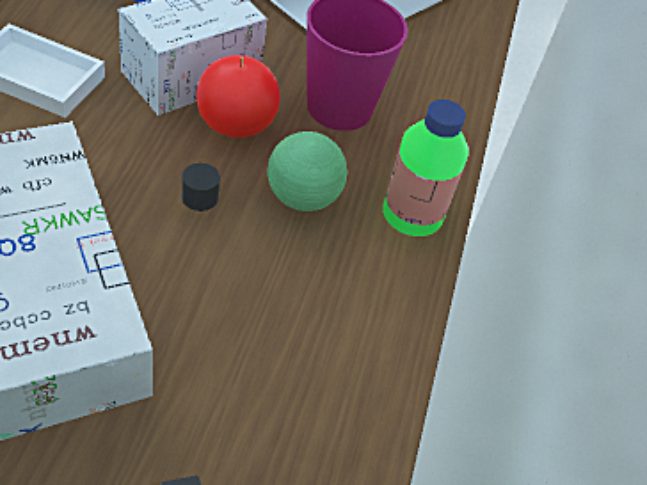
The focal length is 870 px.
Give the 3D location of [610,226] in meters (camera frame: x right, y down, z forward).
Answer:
(0.209, -0.012, 0.630)

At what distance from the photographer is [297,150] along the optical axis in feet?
2.30

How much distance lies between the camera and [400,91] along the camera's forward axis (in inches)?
34.09

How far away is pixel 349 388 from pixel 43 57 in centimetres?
43.2

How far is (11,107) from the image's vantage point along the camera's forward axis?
775 mm

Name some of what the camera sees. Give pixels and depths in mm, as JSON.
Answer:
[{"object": "cap", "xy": [199, 187], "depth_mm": 712}, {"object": "bottle", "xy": [427, 171], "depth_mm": 687}, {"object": "box", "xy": [185, 39], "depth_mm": 755}]

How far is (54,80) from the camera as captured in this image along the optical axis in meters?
0.80

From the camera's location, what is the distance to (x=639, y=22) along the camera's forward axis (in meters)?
0.74

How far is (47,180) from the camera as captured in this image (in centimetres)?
64.7

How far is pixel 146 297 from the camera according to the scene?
0.67 meters

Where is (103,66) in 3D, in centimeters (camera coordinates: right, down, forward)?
(-20.2, -16.2, 80.7)

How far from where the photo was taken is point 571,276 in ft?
2.32
